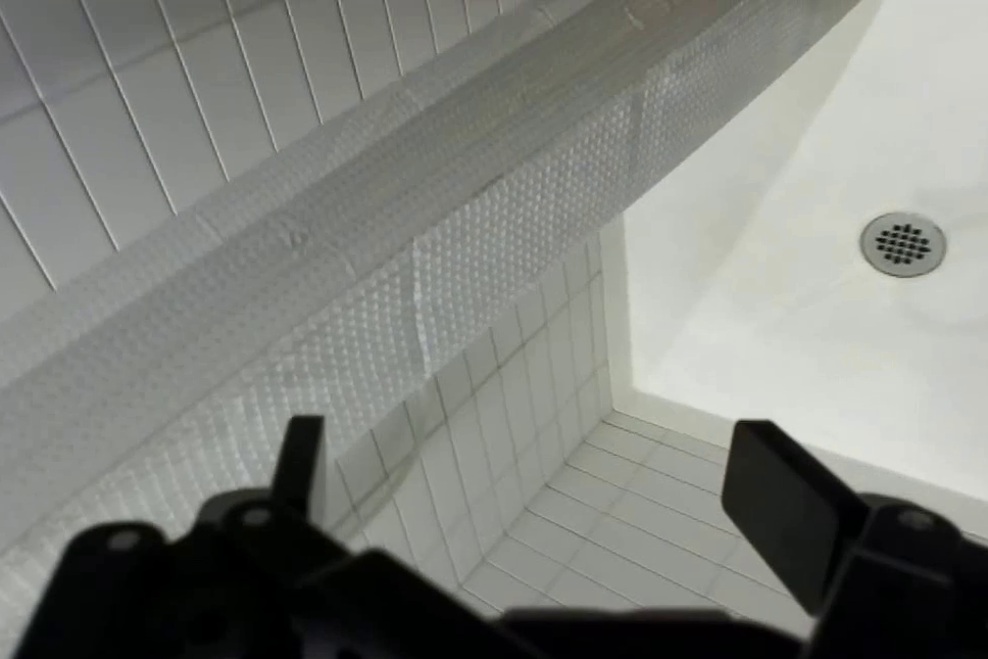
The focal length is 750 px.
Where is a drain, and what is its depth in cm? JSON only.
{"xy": [905, 243], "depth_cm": 117.0}
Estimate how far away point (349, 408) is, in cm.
47.4
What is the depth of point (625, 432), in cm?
171.5
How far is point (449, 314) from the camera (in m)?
0.512
